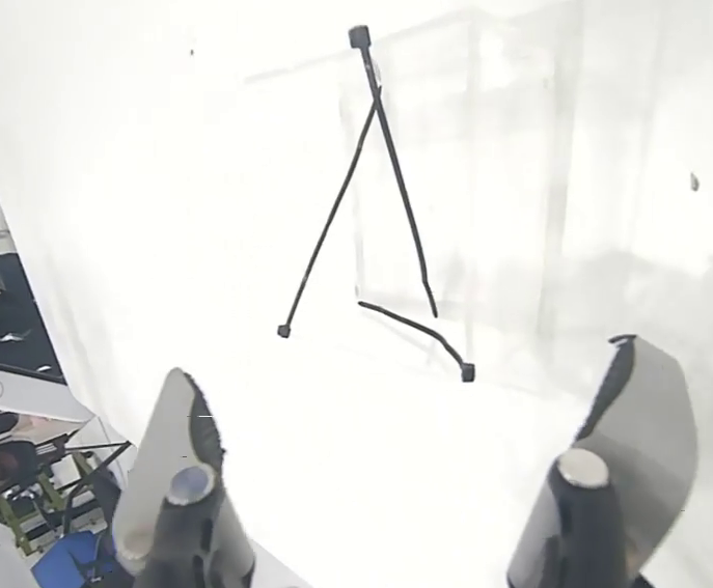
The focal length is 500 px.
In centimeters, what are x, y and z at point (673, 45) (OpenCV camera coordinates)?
(7.8, -6.0, 11.8)

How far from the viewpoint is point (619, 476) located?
7.5 cm

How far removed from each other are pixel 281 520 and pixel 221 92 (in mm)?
285

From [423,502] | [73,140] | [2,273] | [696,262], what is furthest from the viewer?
[2,273]

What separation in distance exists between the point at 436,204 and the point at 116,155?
0.284 m

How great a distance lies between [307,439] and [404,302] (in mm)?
132

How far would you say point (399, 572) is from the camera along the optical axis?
24.9cm

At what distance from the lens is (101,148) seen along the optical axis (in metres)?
0.387

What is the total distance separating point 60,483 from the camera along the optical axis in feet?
13.614

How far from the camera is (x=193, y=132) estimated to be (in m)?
0.287

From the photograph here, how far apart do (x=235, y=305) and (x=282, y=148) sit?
0.112m

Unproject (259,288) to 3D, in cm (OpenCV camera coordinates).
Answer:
(-5.2, -0.1, 28.1)

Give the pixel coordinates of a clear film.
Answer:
(511,154)

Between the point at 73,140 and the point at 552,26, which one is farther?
the point at 73,140

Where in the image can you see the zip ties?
[396, 185]

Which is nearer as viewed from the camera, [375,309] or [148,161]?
[375,309]

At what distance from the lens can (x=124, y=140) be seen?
1.163 ft

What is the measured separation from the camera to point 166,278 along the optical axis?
14.60 inches

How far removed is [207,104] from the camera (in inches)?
10.60
